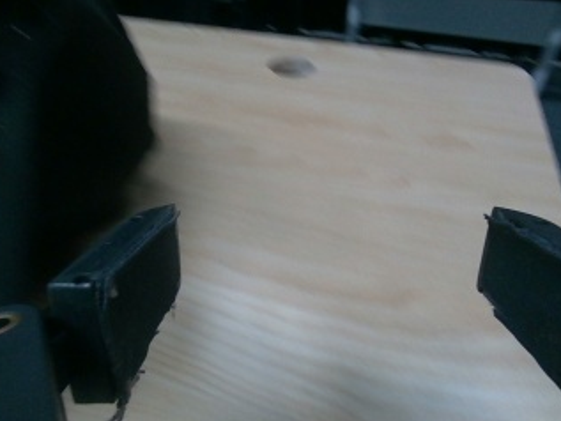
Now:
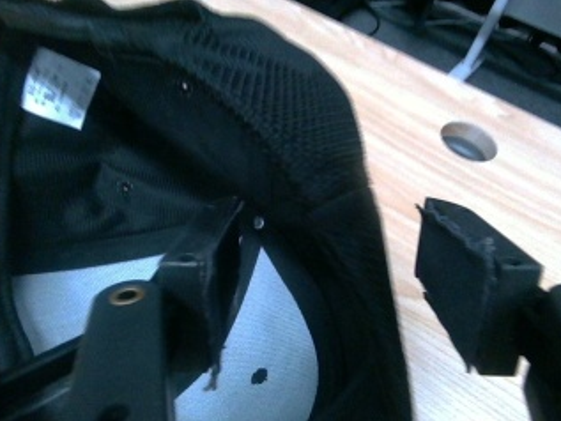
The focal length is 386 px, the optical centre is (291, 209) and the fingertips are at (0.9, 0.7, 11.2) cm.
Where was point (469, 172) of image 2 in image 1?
[295, 84]
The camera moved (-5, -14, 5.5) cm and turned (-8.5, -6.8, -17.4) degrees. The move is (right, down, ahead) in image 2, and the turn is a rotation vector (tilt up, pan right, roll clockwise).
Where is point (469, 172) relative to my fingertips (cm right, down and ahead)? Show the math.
In image 1: (295, 84)
Lens distortion: small
With the camera's turn undone = (295, 84) rotated by (8.5, 6.8, 17.4) degrees = (391, 30)
Parallax in y = 30 - 172 = -142 px
Pixels from centre = 30 - 209 = -179 px
Depth = (focal length * move down - pixels from centre * move ahead) / parallax = (386 * (-14) - (-179) * 5.5) / (-142) = (-5404 - (-984.5)) / (-142) = -4419.5 / (-142) = 31.1 cm
Right of the camera: about 14.5 cm
Down from the camera: about -3.0 cm
From the fingertips = (right, down, depth) - fingertips = (14.5, -3.0, 31.1) - (0.9, 0.7, 11.2) = (13.6, -3.7, 19.9) cm
If I closed now, would that point be between the fingertips? no
